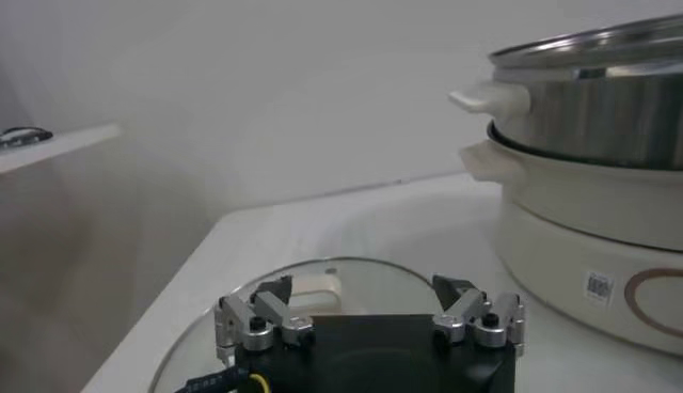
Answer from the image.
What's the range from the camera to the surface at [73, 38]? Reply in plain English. The depth is 23.7 inches.
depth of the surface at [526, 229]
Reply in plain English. Maybe 12.1 inches.
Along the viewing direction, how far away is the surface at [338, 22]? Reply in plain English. Estimated at 22.7 inches.
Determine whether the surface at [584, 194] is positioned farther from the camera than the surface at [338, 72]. no
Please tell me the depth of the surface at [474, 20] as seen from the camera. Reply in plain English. That's 22.4 inches.
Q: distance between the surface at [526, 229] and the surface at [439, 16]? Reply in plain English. It's about 16.4 inches.
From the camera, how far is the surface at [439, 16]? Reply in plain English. It's about 22.4 inches away.
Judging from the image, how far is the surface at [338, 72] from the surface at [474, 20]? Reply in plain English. Just about 9.3 inches.
